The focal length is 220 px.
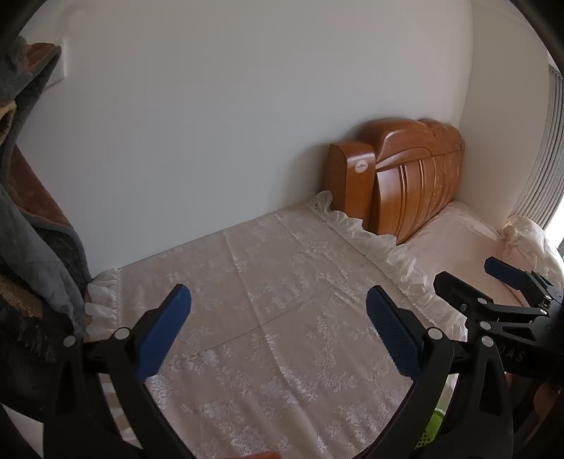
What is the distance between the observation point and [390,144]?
60.1 centimetres

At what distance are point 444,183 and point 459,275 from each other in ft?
1.728

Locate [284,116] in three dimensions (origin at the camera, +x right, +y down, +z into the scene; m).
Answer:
(0.016, -0.282, 0.488)

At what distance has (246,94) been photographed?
41.5cm

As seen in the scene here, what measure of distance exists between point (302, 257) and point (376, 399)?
340 mm

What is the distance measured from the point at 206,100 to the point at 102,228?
0.373 metres

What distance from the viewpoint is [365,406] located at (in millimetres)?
240

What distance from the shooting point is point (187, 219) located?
19.74 inches

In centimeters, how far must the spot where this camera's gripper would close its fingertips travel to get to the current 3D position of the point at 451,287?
11.7

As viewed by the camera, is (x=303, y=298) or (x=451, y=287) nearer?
(x=451, y=287)

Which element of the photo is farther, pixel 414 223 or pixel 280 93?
pixel 414 223

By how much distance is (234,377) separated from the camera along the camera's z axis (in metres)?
0.286

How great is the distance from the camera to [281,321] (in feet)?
1.210

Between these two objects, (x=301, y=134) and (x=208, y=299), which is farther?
(x=301, y=134)

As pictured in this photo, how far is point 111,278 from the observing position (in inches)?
16.35

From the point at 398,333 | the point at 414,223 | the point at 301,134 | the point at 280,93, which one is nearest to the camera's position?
the point at 398,333

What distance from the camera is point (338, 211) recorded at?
60.4cm

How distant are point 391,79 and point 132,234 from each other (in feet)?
3.156

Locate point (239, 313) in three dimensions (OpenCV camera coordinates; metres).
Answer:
(-0.073, 0.154, 0.381)

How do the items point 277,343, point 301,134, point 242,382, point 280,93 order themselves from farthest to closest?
point 301,134 → point 280,93 → point 277,343 → point 242,382

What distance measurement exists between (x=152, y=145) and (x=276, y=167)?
31.2 centimetres

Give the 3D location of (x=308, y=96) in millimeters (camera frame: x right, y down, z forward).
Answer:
(79, -347, 487)

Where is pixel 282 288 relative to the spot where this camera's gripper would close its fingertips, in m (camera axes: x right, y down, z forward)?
(0.009, 0.081, 0.294)

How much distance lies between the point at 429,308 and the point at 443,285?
1.132 ft

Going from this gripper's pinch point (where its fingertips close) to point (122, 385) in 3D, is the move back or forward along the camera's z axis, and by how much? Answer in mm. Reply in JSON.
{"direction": "back", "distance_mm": 90}

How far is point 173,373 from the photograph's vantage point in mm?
278

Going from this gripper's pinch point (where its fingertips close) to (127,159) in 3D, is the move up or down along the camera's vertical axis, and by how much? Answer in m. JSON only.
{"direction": "up", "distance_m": 0.183}
